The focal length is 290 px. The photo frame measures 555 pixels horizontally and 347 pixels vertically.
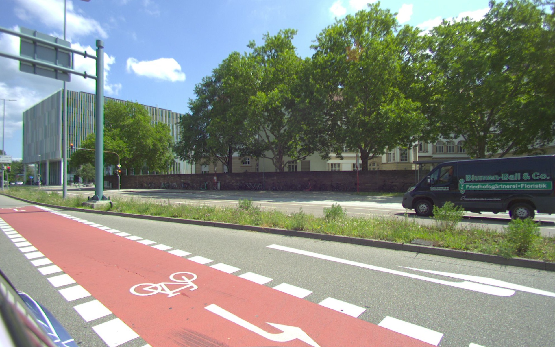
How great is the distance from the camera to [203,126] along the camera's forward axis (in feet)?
114

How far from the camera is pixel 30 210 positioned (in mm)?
13681

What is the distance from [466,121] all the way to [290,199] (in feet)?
56.3

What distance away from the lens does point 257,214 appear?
9067mm

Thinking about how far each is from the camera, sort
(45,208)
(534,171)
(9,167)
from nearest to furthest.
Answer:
(534,171), (45,208), (9,167)

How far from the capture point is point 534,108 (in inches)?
841

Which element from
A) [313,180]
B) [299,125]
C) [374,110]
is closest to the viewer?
[299,125]

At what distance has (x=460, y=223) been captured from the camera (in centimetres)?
642

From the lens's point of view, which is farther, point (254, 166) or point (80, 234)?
point (254, 166)

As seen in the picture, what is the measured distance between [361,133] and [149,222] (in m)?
20.8

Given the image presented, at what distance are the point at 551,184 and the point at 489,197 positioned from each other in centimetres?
164

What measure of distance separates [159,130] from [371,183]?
4191 cm

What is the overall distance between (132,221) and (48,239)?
105 inches

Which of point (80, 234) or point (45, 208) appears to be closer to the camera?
point (80, 234)

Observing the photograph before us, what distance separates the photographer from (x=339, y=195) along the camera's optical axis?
83.1 ft

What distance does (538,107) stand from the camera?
21270 millimetres

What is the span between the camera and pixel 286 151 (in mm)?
44762

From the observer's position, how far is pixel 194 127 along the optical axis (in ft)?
114

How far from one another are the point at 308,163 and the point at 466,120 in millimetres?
22517

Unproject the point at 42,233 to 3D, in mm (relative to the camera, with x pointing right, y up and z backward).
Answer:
(-6232, -1598, -7803)

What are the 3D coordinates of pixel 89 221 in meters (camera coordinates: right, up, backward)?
(-6.22, -1.62, -9.76)

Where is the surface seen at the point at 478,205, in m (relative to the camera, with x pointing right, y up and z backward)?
(7.29, -1.15, -10.24)

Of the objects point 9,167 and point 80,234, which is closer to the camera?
point 80,234
